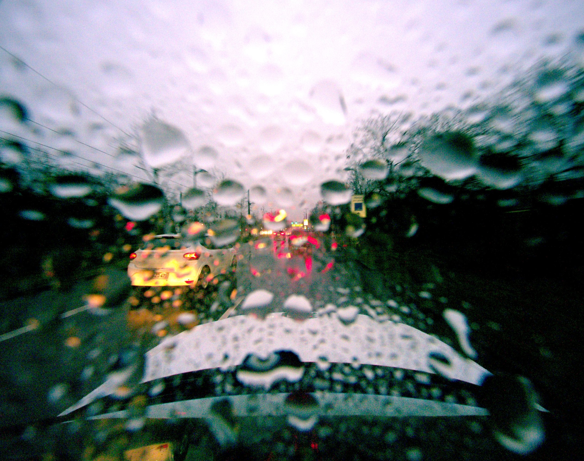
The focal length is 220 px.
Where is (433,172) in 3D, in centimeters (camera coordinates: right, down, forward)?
(1085, -443, 1731)

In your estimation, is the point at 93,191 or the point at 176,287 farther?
the point at 93,191

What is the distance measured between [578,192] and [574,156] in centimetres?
180

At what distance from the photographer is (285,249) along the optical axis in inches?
635

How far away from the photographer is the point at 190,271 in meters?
4.75

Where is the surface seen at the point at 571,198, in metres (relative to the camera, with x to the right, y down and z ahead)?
(9.70, -1.06, 7.68)

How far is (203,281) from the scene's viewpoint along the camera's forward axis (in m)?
4.89

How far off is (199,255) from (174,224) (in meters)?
0.94

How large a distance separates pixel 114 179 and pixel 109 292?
24329 mm

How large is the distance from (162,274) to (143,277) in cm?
38

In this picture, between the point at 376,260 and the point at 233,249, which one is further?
the point at 376,260

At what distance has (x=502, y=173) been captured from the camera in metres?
9.77

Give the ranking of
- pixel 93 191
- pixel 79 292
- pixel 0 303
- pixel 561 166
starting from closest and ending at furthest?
pixel 79 292, pixel 0 303, pixel 561 166, pixel 93 191

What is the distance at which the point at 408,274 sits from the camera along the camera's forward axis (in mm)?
6507

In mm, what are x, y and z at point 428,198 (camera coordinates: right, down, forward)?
(10104, -2306, 16631)

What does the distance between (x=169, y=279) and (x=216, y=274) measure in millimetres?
1872

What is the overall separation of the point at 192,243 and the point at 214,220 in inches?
696

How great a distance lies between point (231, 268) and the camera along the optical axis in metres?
7.66

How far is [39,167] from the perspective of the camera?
7954mm

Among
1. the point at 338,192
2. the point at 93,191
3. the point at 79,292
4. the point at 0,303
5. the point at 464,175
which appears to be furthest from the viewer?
the point at 338,192

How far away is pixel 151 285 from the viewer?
434 centimetres

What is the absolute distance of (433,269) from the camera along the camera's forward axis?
267 inches

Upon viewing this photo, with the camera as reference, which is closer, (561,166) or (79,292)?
(79,292)
